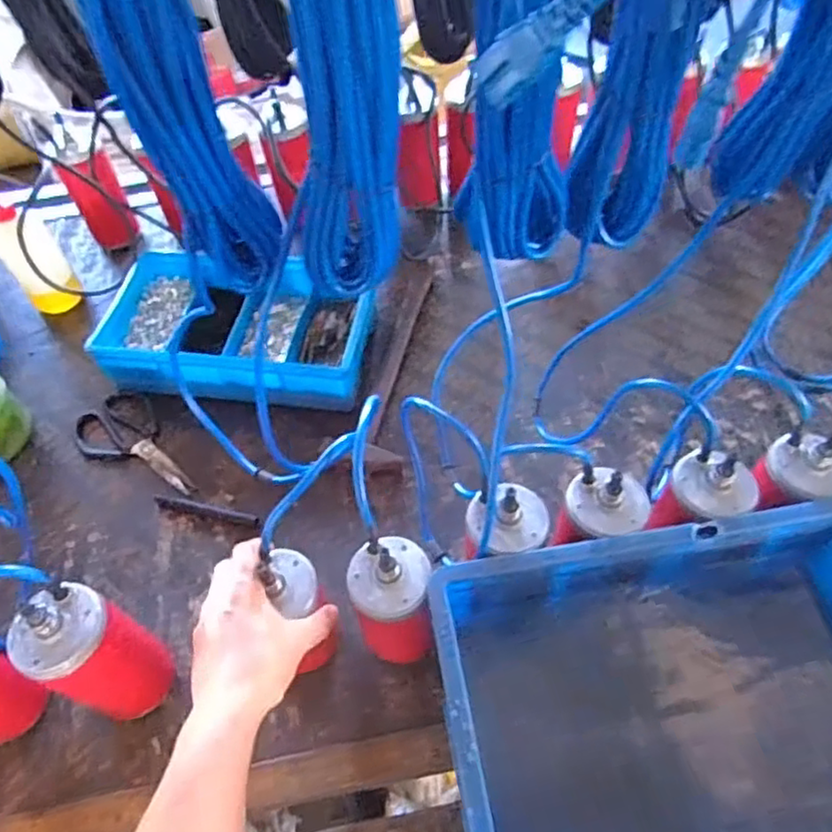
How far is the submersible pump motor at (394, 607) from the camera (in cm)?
60.0
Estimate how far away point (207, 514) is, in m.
0.746
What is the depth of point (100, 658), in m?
0.546
